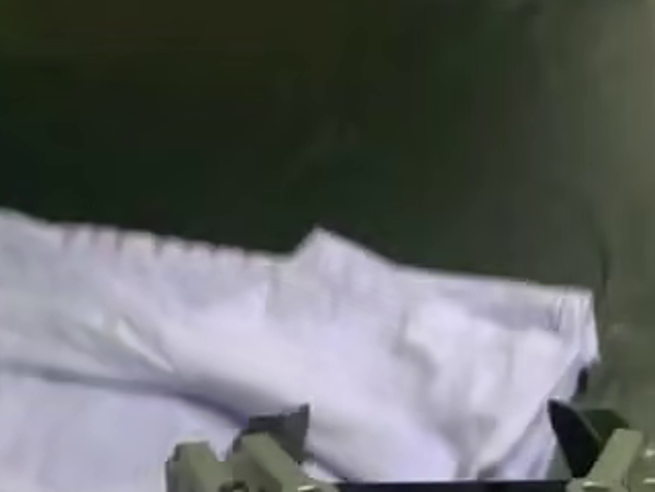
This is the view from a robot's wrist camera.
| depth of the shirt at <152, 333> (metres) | 0.387 |
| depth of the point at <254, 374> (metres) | 0.349 |
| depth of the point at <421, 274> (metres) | 0.400 |
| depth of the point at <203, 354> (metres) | 0.369 |
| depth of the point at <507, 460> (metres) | 0.293 |
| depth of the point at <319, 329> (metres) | 0.379 |
